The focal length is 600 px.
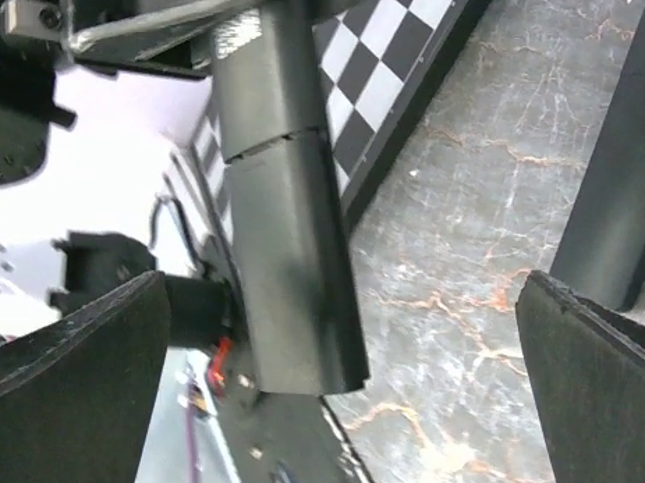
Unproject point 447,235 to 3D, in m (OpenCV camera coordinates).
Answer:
(0.070, -0.003, 0.333)

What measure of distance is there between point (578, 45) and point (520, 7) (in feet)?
0.17

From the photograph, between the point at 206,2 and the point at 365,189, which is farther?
the point at 365,189

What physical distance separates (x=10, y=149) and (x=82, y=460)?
241 mm

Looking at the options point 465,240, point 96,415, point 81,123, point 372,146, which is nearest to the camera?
point 96,415

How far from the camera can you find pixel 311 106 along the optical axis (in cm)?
14.5

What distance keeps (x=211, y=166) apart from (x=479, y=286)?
0.37m

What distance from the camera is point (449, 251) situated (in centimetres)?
33.1

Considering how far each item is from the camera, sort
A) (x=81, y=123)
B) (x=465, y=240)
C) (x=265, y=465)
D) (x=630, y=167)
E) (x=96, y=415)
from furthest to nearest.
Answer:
(x=81, y=123)
(x=265, y=465)
(x=465, y=240)
(x=630, y=167)
(x=96, y=415)

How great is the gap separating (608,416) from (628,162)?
16.9cm

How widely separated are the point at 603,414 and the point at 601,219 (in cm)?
16.3

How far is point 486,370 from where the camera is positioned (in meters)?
0.29

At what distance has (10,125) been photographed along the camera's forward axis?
289 millimetres

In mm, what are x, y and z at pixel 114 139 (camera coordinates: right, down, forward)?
(-252, -124, 740)

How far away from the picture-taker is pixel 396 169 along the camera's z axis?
38.3cm

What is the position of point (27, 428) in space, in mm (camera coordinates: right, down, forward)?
(-41, 26, 86)

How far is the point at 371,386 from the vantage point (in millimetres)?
367

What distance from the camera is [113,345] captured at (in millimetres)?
116

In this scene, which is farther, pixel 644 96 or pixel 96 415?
pixel 644 96

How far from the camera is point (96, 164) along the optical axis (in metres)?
0.74

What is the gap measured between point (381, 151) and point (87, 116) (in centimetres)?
47.5

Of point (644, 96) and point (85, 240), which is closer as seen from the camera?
point (644, 96)

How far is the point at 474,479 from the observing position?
29.1 cm
